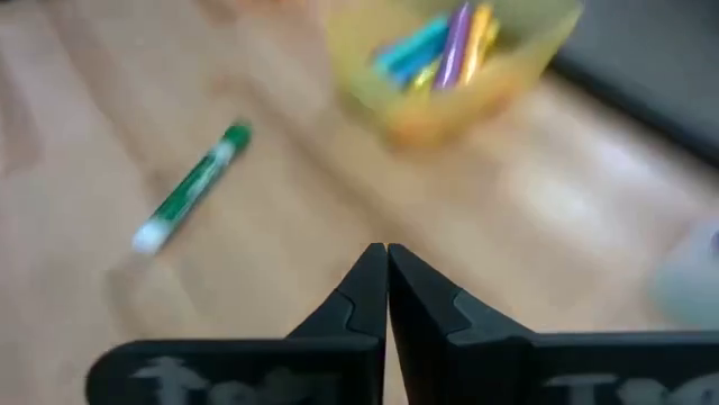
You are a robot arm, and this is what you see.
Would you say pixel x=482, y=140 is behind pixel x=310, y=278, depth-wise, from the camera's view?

Yep.

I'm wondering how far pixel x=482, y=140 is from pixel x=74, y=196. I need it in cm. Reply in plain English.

The segment joining pixel x=74, y=196 and pixel x=482, y=140 has a length of 32.1 centimeters.

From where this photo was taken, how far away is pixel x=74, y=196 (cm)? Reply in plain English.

The depth of pixel x=74, y=196 is 27.3 centimeters.

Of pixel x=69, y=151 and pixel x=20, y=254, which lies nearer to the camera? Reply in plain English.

Looking at pixel x=69, y=151 and pixel x=20, y=254, what sits nearer the lens is pixel x=20, y=254.

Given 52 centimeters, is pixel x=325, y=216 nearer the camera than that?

Yep.

